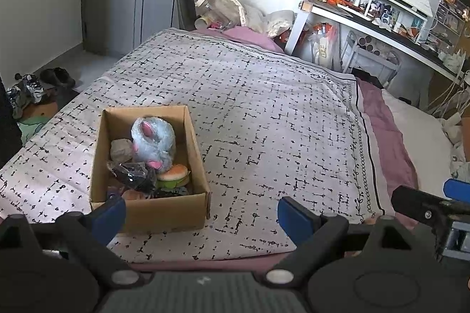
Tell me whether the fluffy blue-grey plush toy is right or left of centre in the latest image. left
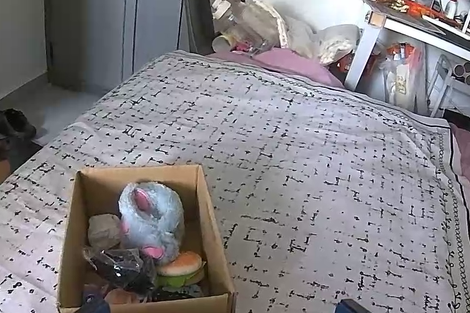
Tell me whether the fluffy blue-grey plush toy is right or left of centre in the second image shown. left
